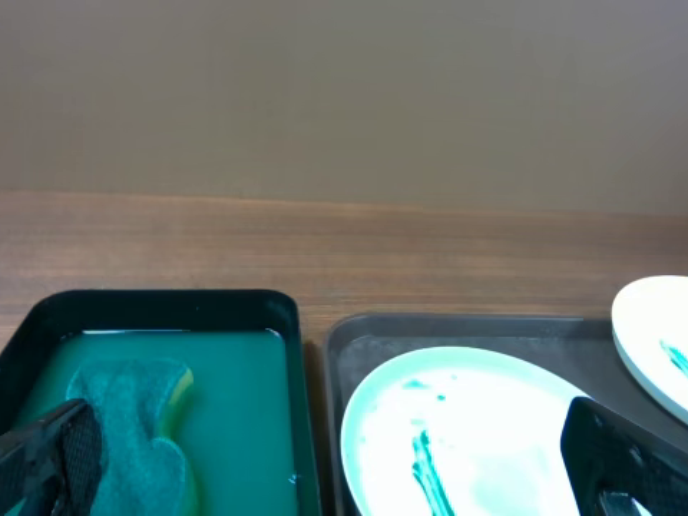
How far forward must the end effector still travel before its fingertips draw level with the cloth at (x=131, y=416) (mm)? about 121 millimeters
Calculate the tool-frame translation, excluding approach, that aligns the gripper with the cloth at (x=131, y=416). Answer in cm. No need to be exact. left 11 centimeters, down 12 centimeters
